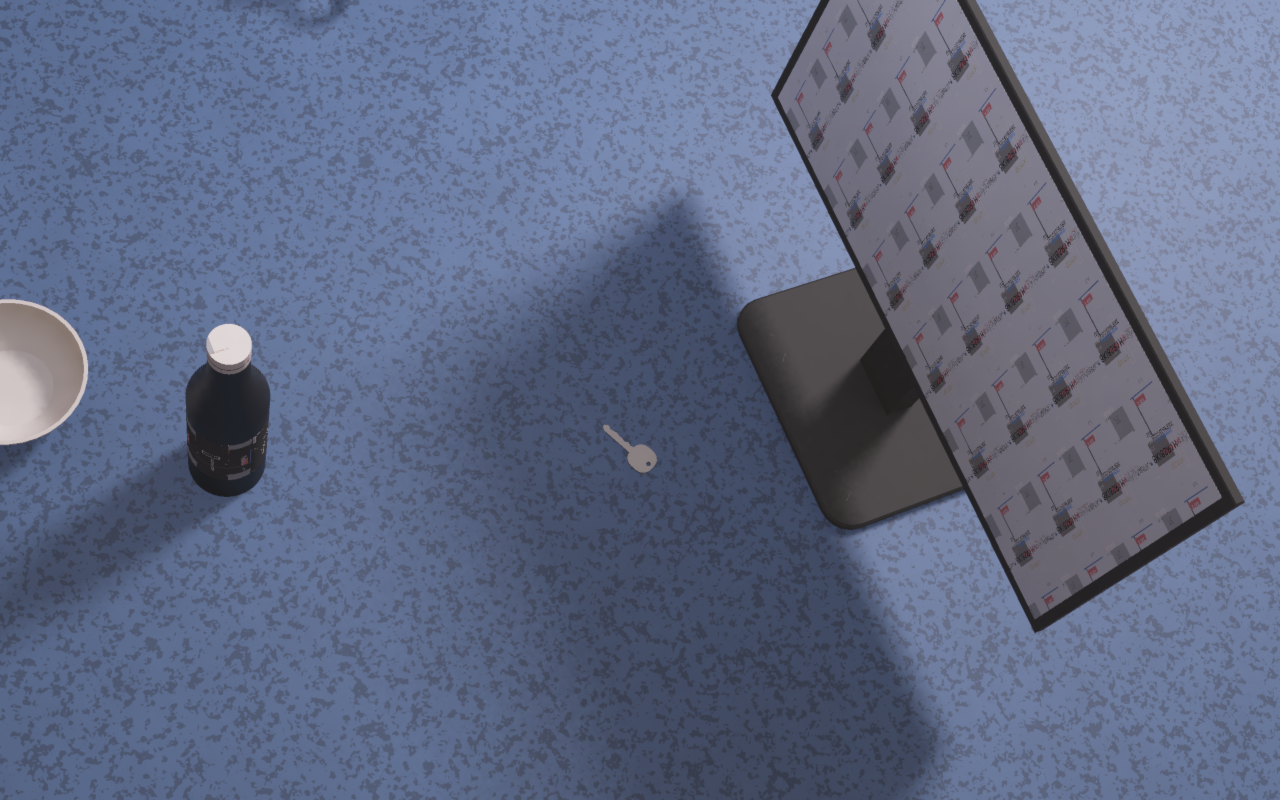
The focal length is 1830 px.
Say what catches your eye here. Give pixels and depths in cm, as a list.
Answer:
- bottle [227,416]: 129.5 cm
- key [635,453]: 151.9 cm

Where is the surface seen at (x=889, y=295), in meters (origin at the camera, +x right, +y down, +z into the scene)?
(0.202, -0.085, 1.483)

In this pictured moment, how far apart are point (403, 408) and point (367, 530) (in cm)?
10.9

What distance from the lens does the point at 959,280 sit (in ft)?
4.512

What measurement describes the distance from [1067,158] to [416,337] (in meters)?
0.651

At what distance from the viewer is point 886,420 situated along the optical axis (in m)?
1.572

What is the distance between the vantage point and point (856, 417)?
1.567 metres

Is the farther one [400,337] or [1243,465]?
[1243,465]

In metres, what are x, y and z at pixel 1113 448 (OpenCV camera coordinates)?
(0.325, 0.033, 1.255)

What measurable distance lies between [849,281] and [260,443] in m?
0.550

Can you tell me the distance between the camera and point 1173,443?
1.190m

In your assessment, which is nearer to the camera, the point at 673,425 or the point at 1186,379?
the point at 673,425

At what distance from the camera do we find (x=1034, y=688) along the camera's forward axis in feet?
4.983

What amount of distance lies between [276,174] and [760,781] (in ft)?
2.116

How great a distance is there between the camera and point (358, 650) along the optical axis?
1411 millimetres

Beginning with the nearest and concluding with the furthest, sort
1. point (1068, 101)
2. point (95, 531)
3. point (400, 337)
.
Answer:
point (95, 531), point (400, 337), point (1068, 101)

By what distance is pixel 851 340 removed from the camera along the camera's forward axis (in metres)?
1.594

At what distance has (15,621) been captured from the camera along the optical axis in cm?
136.5
